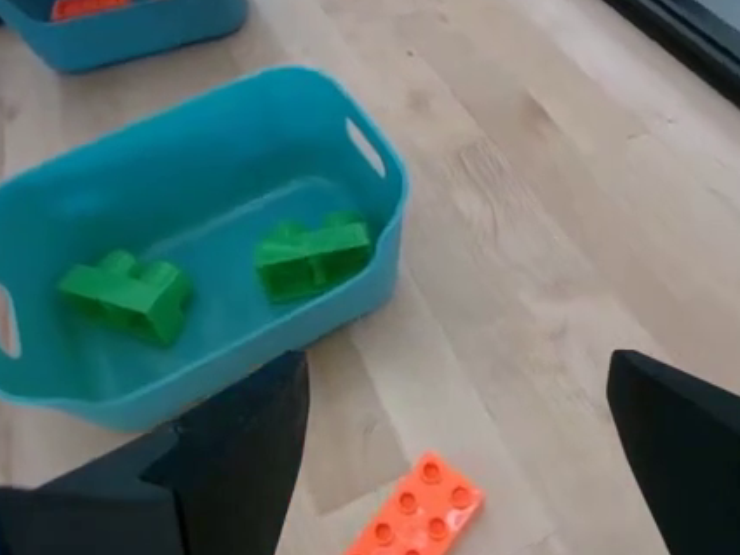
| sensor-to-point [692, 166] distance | 34 cm |
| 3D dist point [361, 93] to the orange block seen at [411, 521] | 31 cm |
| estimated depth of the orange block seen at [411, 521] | 23 cm |
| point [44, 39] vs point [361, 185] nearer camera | point [361, 185] |
